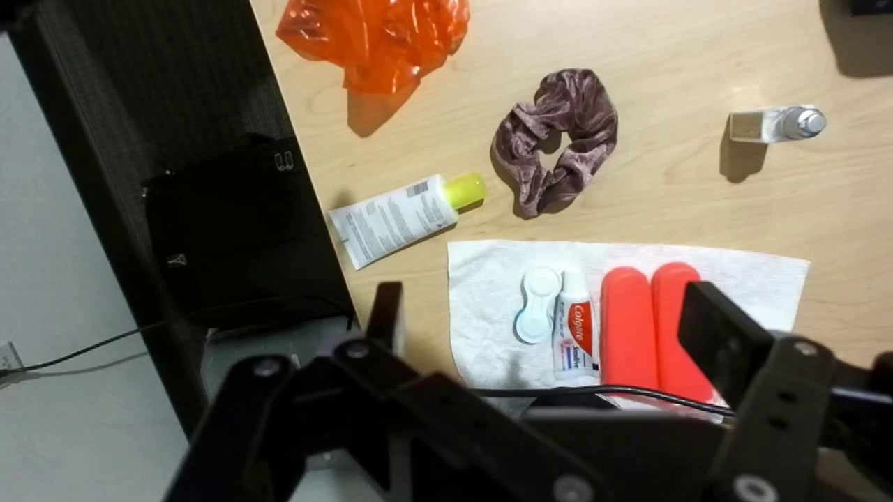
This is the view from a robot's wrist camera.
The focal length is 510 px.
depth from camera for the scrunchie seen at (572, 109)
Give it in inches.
around 14.2 inches
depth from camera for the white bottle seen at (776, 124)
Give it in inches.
around 13.1 inches
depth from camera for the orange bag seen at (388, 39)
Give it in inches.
around 14.1 inches
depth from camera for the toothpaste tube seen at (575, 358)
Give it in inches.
around 17.0 inches
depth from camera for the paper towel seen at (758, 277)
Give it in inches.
around 15.9 inches
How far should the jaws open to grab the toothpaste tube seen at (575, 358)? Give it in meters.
around 0.031 meters
